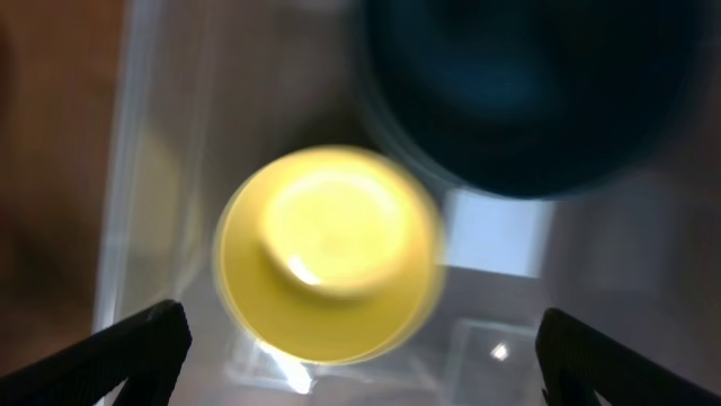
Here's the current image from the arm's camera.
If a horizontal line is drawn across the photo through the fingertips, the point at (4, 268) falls above it.
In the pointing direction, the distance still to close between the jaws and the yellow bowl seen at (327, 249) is 13.6 centimeters.
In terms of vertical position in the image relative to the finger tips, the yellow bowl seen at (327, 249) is further up.
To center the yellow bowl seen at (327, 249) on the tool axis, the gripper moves 2.1 centimeters to the left and 5.9 centimeters down.
